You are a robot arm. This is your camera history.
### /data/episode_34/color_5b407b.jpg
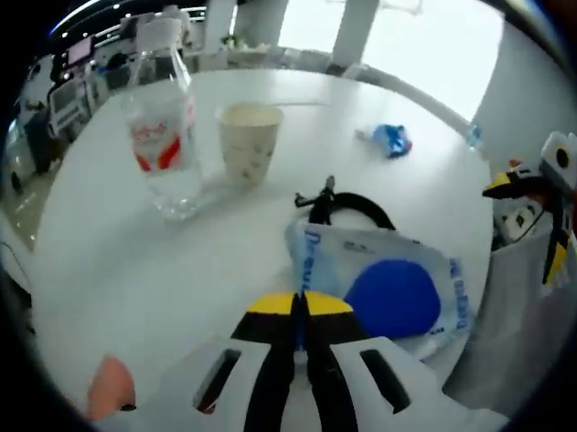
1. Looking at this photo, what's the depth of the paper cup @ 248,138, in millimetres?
approximately 166mm
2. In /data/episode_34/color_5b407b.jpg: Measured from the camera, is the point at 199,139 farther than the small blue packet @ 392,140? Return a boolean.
false
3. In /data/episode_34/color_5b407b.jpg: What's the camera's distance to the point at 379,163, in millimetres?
approximately 314mm
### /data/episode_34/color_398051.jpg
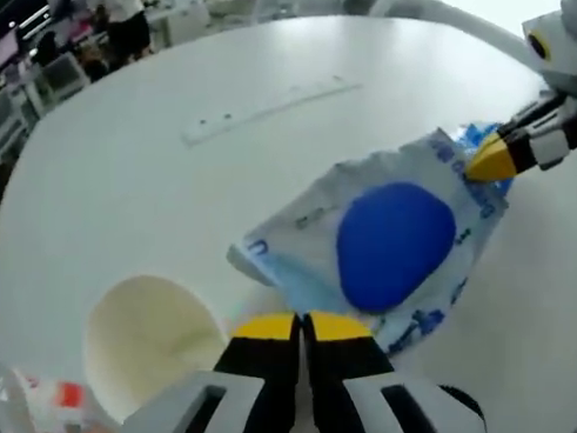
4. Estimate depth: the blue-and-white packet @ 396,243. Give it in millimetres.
approximately 155mm
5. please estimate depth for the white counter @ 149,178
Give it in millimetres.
approximately 242mm
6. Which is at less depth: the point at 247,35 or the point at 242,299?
the point at 242,299
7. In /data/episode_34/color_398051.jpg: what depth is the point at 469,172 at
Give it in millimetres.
approximately 164mm
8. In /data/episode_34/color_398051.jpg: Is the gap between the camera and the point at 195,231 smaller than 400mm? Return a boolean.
true
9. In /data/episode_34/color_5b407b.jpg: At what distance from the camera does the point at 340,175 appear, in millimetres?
approximately 265mm
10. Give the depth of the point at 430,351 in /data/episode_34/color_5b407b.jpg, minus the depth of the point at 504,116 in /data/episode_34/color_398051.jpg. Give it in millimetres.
-219mm
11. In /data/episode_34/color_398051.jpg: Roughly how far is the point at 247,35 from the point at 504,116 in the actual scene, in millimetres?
approximately 707mm
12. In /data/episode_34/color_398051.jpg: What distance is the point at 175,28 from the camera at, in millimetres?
approximately 1938mm
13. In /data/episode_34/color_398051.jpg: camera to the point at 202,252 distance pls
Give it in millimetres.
approximately 189mm
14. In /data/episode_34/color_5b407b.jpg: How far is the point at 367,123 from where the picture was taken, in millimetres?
approximately 459mm
